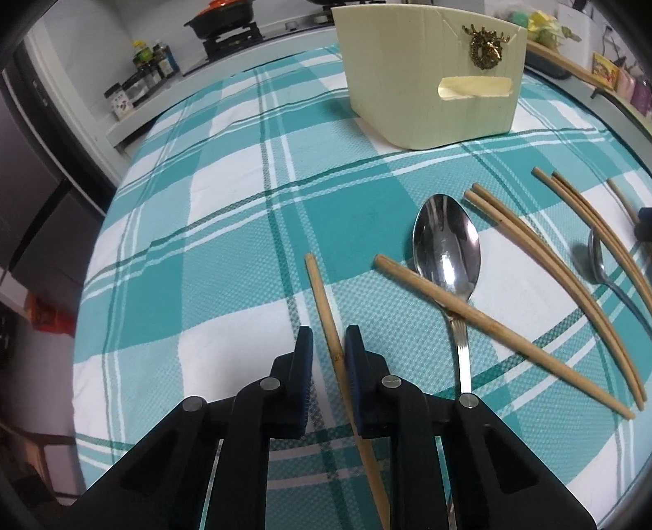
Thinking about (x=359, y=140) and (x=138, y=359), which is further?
(x=359, y=140)

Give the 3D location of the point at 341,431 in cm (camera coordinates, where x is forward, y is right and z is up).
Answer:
(10.0, 0.7, -7.7)

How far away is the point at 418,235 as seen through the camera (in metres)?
0.127

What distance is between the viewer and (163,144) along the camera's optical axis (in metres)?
0.328

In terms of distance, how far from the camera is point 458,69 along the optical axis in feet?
0.408

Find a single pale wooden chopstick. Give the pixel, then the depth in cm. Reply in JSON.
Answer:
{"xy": [322, 310], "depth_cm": 13.2}

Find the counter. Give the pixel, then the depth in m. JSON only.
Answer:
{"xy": [228, 194], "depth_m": 0.201}

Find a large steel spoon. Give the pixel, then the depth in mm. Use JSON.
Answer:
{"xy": [446, 244], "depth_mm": 117}

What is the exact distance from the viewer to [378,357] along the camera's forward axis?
9.7 centimetres

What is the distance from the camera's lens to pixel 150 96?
0.478 metres

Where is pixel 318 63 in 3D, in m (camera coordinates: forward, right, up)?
(0.373, -0.014, 0.386)

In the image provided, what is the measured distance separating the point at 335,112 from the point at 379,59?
0.367ft

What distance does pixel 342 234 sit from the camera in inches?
6.13

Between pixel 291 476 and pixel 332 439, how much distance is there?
30mm

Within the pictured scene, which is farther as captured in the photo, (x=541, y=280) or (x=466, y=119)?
(x=466, y=119)

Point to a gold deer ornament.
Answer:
(486, 53)

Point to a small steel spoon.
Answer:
[598, 260]

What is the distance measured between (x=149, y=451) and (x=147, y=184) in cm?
32.7

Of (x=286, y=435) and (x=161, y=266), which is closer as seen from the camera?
(x=286, y=435)

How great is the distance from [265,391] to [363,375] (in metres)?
0.034

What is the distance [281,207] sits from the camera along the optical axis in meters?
0.178

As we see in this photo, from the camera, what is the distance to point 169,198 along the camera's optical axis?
22.3cm
